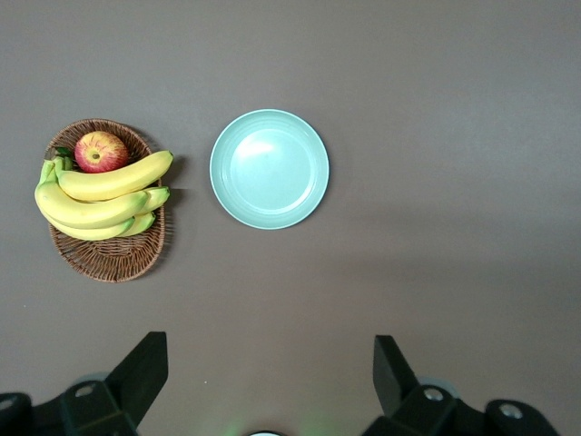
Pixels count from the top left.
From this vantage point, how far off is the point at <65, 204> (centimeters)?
Roughly 52.7 centimeters.
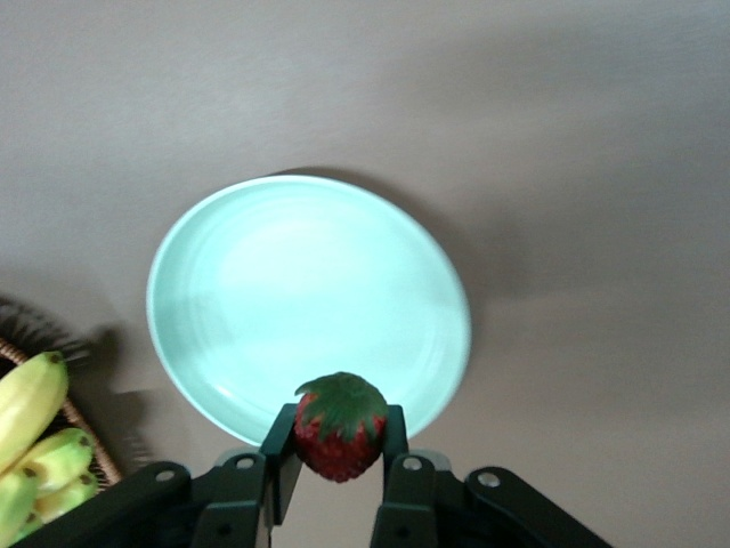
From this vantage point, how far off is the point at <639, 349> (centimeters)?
Roughly 27.9 centimeters.
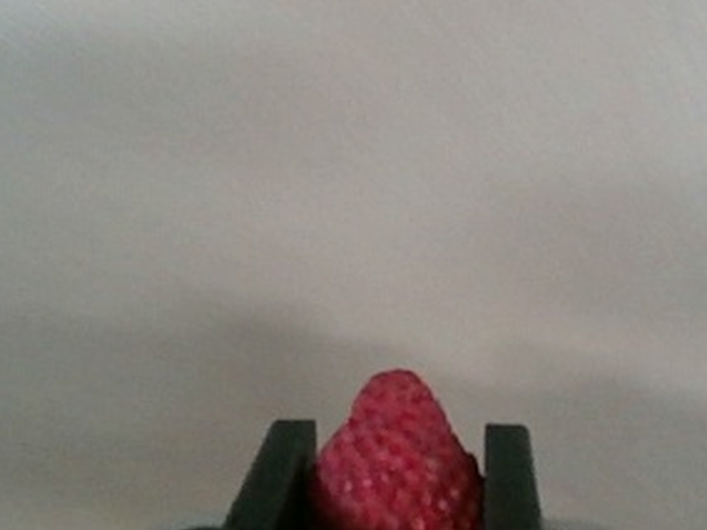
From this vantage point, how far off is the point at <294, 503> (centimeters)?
Roughly 14.5 centimeters.
